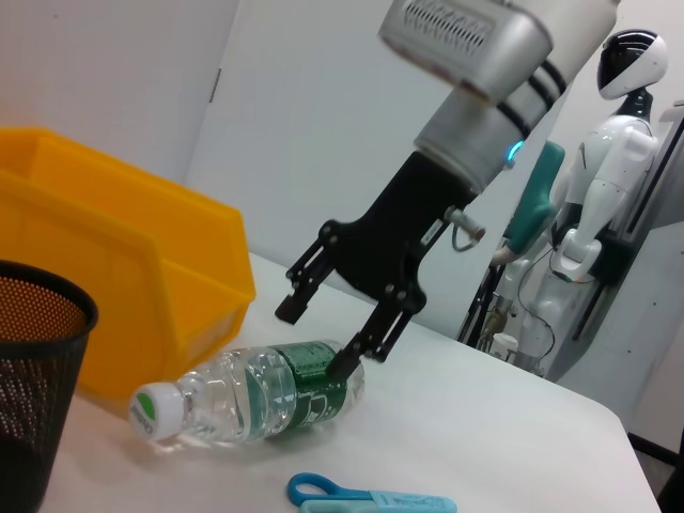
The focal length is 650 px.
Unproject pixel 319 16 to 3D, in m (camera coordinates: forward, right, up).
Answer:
(0.774, -0.019, 0.288)

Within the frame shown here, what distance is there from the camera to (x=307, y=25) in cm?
77.9

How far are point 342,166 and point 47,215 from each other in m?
0.452

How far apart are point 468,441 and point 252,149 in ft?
1.484

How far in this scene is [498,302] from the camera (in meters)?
2.388

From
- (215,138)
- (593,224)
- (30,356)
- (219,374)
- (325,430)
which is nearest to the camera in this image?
(30,356)

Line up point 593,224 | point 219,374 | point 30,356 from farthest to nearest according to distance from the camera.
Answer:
point 593,224 > point 219,374 > point 30,356

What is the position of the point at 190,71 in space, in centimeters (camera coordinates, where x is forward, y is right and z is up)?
(74.3, -16.3, 21.4)

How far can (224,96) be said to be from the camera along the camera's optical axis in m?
0.816

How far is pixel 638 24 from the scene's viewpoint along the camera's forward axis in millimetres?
2214

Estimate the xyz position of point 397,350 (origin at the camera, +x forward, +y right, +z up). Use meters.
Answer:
(0.697, 0.067, -0.097)

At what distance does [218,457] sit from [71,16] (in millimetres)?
362

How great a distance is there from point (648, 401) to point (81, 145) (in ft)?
6.973

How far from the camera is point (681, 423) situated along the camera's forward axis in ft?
7.098

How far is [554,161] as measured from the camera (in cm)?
167.1

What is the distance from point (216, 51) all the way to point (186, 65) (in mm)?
68

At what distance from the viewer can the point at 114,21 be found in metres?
0.576

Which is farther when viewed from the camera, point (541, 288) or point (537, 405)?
point (541, 288)

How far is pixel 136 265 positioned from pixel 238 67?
1.574ft

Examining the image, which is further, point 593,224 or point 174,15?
point 593,224

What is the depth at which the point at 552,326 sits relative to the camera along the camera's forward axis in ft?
5.843

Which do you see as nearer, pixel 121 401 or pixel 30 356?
pixel 30 356

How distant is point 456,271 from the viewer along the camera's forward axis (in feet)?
2.619
